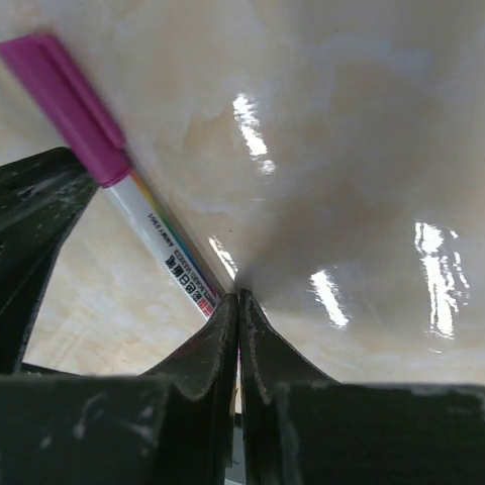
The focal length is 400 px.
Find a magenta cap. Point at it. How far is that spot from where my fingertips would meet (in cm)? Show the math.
Where the fingertips would meet: at (239, 299), depth ≈ 14.9 cm
Magenta cap: at (37, 58), depth ≈ 9.6 cm
Forward = object depth - fingertip depth = 9.6 - 14.9 = -5.3 cm
Right of the fingertips ≈ -4.8 cm
Down from the fingertips ≈ -6.6 cm
Total distance = √(forward² + right² + down²) = √((-5.3)² + (-4.8)² + (-6.6)²) = 9.7 cm
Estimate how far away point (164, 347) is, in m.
0.215
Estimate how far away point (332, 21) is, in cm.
7.3
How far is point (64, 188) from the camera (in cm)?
11.4
